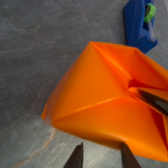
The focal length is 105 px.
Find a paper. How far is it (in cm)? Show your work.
Location: (102, 99)
Edge pixels: (101, 144), (148, 57)
Span in the image = sqrt((148 - 101)^2 + (144 - 57)^2) = 99 px
Actual span ≈ 8.0 cm
Distance = focal length * actual span / span in the image = 105 * 8.0 / 99 = 8.5 cm
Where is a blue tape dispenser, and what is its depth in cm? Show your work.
Location: (139, 24)
Edge pixels: (125, 27), (153, 25)
Span in the image = sqrt((153 - 125)^2 + (27 - 25)^2) = 28 px
Actual span ≈ 7.6 cm
Distance = focal length * actual span / span in the image = 105 * 7.6 / 28 = 28.5 cm
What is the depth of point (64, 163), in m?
0.187
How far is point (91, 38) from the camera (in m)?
0.259
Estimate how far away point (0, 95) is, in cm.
16.1
